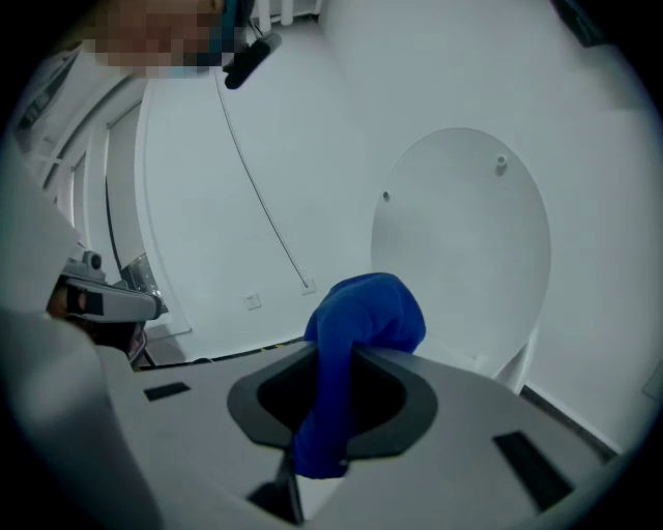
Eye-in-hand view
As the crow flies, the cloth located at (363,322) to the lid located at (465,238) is 228 millimeters.
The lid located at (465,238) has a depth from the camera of 202 millimeters.
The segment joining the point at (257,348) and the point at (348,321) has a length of 1088 millimeters.
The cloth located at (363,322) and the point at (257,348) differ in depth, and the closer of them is the cloth located at (363,322).
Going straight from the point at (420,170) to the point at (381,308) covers 293 millimeters.
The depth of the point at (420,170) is 254 millimeters.
